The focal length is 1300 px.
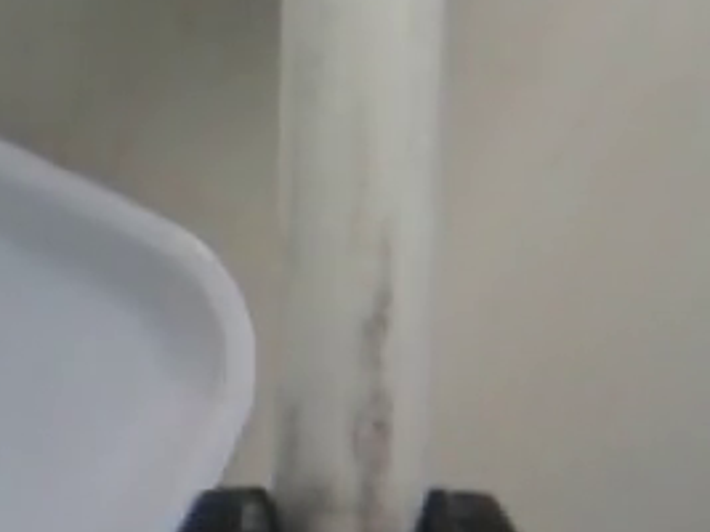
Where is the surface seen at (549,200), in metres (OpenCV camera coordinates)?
(0.040, -0.013, 0.268)

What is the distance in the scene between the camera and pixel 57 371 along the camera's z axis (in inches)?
10.34

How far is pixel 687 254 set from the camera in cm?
27.0

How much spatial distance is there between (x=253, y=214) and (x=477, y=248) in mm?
46

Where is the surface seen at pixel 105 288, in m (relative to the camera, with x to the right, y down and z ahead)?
(-0.050, 0.005, 0.262)

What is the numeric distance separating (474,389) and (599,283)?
0.034m

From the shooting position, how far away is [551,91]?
267 millimetres

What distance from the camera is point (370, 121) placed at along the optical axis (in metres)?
0.104

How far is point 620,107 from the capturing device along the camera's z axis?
0.268 meters

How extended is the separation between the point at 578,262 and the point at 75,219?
0.335ft

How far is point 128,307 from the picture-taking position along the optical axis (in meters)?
0.262

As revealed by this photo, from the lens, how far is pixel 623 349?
270 mm

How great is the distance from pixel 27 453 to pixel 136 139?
0.067 m

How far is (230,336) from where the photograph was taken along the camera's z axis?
0.860ft

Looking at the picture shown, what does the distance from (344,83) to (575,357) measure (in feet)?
0.573

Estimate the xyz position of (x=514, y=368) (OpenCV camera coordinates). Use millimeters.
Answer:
(33, 21, 269)

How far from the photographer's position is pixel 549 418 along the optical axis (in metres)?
0.269

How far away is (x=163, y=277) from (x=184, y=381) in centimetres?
2.1
